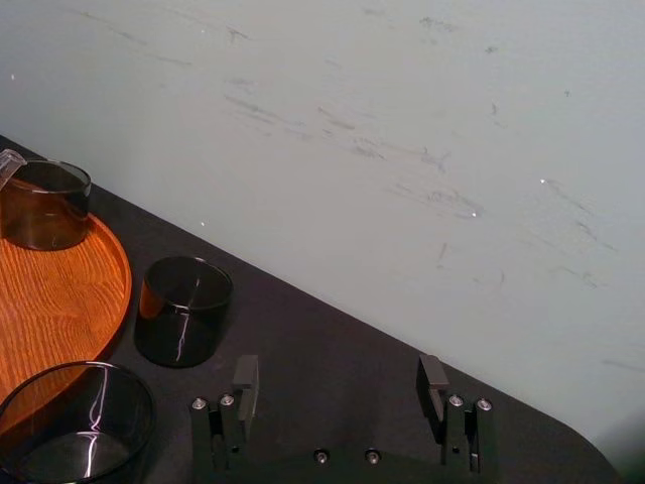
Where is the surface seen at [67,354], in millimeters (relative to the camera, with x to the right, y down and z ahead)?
(-174, 72, 266)

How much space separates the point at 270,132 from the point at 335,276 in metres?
0.17

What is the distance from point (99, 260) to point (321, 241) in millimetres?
217

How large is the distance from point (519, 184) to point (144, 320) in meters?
0.33

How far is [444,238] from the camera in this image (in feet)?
1.29

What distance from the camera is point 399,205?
0.40m

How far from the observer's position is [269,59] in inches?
15.19

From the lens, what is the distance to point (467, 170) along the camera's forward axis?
1.203 feet

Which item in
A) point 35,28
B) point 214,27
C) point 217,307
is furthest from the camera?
point 35,28

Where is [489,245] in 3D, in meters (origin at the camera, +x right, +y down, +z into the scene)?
(0.159, -0.002, 0.382)

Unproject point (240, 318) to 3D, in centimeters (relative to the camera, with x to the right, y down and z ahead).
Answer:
(-7.9, 6.5, 36.9)

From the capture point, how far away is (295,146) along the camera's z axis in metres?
0.41

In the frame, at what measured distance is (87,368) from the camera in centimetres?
20.4

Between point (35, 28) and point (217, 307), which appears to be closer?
point (217, 307)

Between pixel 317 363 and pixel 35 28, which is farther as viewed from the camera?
pixel 35 28

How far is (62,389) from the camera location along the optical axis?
203 millimetres

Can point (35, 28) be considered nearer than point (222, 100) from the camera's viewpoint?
No

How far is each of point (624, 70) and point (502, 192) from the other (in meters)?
0.13

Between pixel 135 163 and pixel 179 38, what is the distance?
6.09 inches

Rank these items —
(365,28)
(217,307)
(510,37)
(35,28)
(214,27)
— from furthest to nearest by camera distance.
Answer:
(35,28), (214,27), (365,28), (510,37), (217,307)

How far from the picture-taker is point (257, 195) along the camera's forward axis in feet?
1.44

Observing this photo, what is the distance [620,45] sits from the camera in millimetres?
304

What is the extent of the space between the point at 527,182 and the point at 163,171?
0.39 meters
